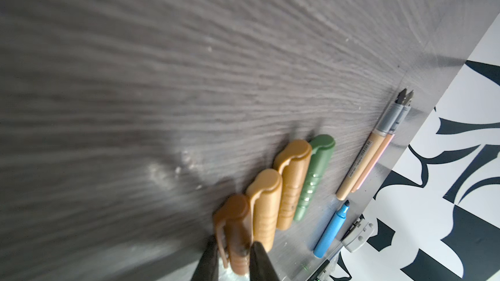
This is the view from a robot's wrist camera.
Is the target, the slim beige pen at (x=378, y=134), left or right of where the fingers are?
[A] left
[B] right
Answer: [B] right
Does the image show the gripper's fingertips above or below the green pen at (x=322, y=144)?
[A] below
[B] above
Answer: [A] below
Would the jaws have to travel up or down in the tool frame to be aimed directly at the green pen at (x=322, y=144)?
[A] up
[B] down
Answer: [A] up
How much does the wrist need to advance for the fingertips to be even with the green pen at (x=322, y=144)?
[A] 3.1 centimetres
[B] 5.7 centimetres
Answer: [A] 3.1 centimetres
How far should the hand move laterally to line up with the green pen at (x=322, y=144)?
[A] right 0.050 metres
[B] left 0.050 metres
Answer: [A] right 0.050 metres
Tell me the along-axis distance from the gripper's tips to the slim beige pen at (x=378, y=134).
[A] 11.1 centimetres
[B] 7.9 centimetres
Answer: [A] 11.1 centimetres
